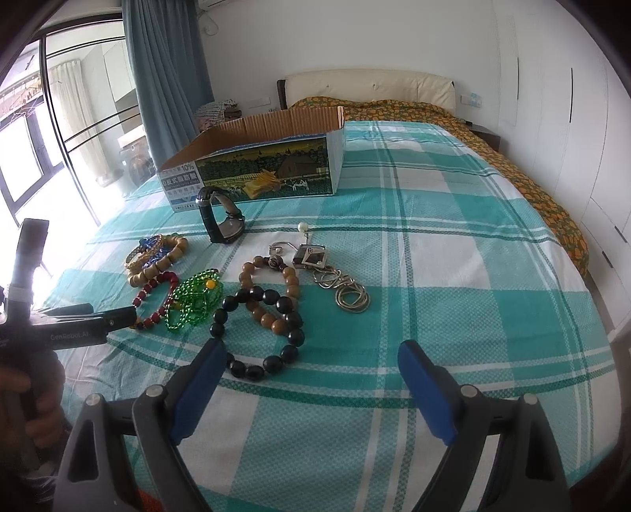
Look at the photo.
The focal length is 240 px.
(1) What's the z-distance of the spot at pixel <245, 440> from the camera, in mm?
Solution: Somewhere near 120mm.
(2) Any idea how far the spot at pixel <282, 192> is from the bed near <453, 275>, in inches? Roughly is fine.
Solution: Around 9in.
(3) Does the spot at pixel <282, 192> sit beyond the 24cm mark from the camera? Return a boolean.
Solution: True
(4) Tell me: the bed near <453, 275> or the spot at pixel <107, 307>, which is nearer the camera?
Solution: Closer: the bed near <453, 275>
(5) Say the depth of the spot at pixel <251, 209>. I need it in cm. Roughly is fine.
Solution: 31cm, roughly.
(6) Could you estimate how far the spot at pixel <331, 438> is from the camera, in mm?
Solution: 118mm.
